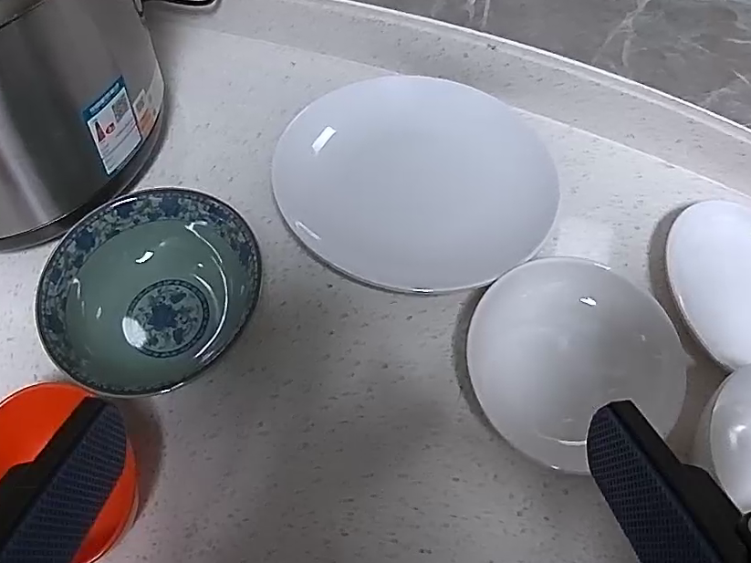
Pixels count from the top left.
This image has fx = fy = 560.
Input: What is the distance between the blue-patterned bowl located at [152, 284] and the orange bowl located at [26, 420], measured point to point? Use a full sentence.
Output: A straight line from the blue-patterned bowl located at [152, 284] to the orange bowl located at [26, 420] would be 0.144 m long.
Input: Tell me if the large white plate located at [411, 182] is wider than 0.2 m. (yes/no)
Output: Yes
